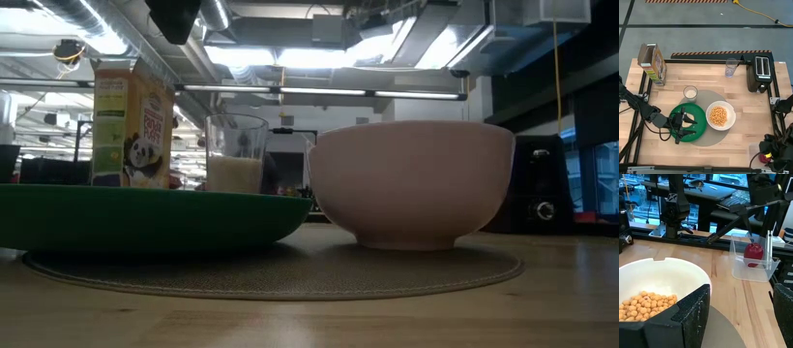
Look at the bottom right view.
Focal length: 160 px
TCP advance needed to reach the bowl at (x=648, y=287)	19.8cm
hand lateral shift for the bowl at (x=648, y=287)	left: 17.5cm
